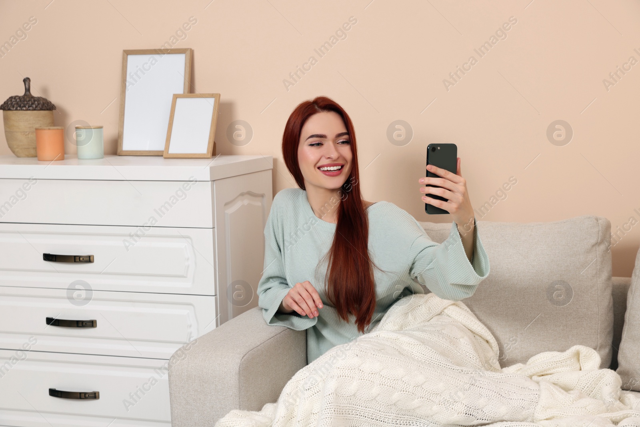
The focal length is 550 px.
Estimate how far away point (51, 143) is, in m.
1.806
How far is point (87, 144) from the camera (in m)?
1.843
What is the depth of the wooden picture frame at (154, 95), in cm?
202.5
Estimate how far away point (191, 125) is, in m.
1.897
